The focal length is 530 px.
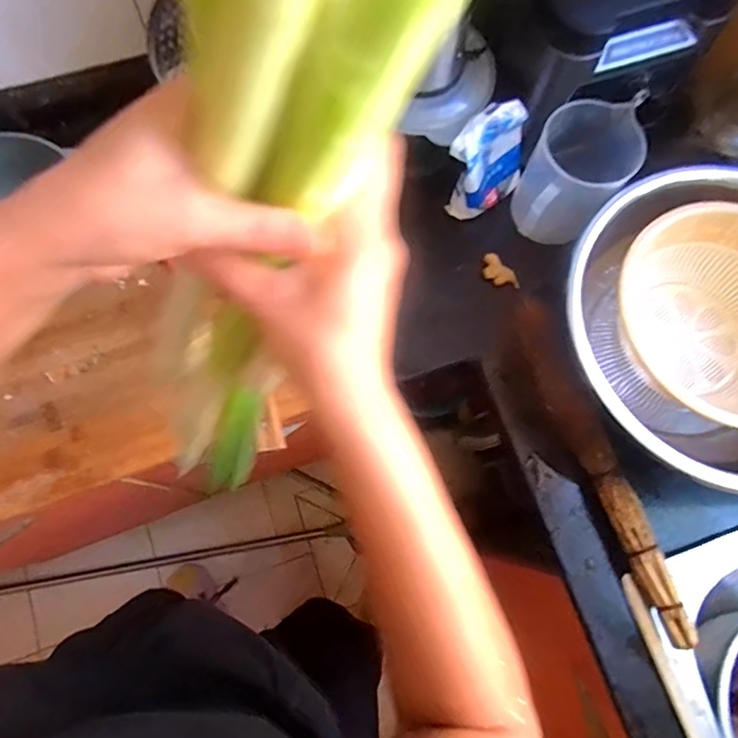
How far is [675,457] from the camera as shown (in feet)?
1.759

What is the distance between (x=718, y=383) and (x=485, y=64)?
472mm

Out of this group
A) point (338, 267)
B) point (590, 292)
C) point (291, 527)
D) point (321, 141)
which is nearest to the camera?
point (321, 141)

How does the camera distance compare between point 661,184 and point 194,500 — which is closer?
point 661,184

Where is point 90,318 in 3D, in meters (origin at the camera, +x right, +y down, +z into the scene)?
(-0.331, -0.061, 0.629)

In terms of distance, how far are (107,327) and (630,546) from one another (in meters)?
0.637

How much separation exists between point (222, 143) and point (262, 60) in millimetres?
40

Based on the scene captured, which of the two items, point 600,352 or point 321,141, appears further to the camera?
point 600,352

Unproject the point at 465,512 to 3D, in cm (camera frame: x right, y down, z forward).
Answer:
(22.1, 32.8, 122.6)

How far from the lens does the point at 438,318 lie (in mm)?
671

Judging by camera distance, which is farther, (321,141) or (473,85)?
(473,85)

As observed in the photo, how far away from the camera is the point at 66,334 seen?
2.043 feet

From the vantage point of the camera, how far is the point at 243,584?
4.273 feet

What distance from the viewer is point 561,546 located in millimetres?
602

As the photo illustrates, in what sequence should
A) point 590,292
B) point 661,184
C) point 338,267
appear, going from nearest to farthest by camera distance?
point 338,267
point 661,184
point 590,292

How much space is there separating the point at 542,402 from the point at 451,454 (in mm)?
677

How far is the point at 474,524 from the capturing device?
1.206m

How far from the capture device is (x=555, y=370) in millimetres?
648

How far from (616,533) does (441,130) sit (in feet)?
1.583

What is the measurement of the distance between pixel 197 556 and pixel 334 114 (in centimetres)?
133.0

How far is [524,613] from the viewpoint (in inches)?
30.04

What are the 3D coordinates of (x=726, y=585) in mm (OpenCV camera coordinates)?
(492, 298, 749)

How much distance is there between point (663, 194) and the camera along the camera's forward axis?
59.4 cm
